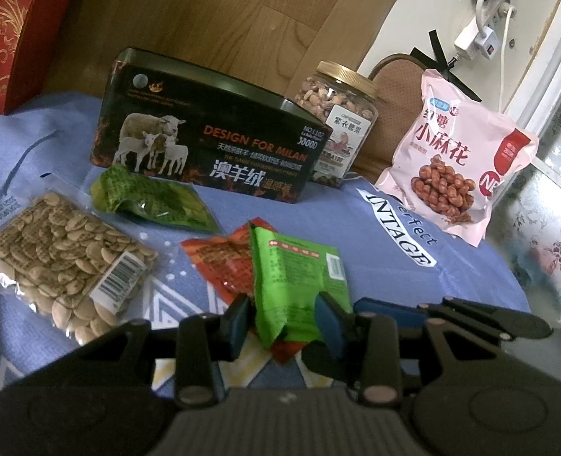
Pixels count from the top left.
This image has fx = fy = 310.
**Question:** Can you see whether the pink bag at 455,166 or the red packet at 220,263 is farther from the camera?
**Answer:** The pink bag sits farther back.

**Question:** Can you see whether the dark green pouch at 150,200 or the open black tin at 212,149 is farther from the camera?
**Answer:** The open black tin sits farther back.

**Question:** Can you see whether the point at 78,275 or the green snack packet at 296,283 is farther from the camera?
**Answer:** The green snack packet at 296,283 sits farther back.

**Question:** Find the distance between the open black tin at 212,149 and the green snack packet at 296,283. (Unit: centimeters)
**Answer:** It's about 14 cm.

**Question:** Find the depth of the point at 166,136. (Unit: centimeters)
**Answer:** 22 cm or so.

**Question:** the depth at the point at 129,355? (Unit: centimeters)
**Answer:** Somewhere near 7 cm.

